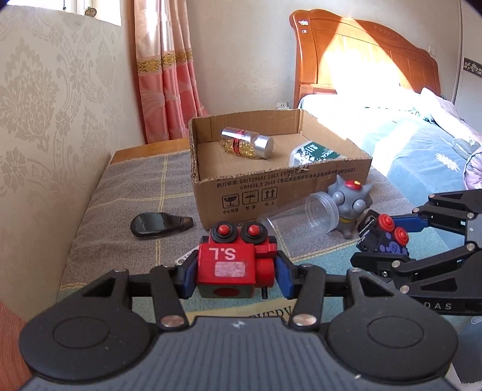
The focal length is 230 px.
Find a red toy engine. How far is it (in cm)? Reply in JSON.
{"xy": [235, 258], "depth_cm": 13.2}
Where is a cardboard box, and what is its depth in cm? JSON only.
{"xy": [235, 189], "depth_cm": 25.9}
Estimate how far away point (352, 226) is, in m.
0.274
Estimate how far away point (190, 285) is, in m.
0.110
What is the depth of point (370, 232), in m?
0.179
